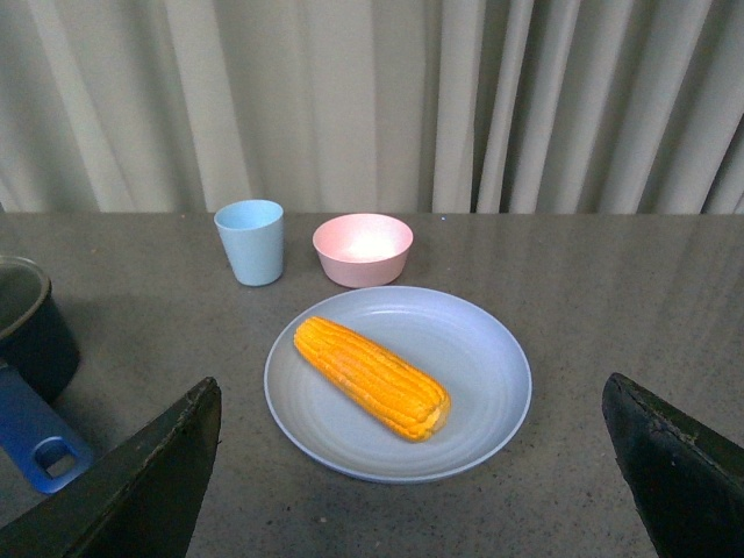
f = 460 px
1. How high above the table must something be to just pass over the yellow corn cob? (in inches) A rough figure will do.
about 2 inches
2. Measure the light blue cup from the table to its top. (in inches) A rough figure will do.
about 3 inches
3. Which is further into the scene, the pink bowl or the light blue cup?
the pink bowl
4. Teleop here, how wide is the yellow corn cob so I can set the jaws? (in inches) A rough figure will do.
about 2 inches
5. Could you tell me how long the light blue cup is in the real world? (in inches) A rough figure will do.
about 4 inches
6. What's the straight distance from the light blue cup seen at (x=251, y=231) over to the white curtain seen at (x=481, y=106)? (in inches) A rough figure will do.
about 14 inches
